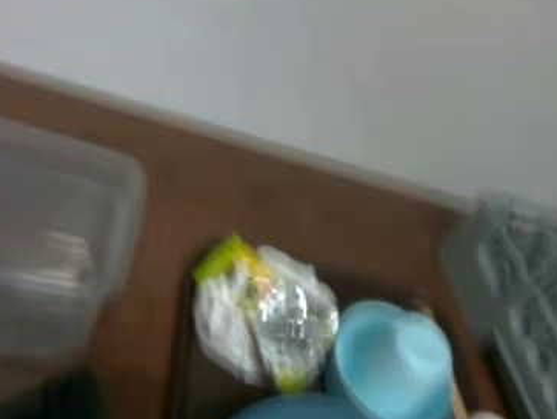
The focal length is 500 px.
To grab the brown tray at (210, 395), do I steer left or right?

Left.

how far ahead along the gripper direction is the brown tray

21.4 cm.

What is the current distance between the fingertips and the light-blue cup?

32.4 cm.

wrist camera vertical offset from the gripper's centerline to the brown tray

21.9 cm down.

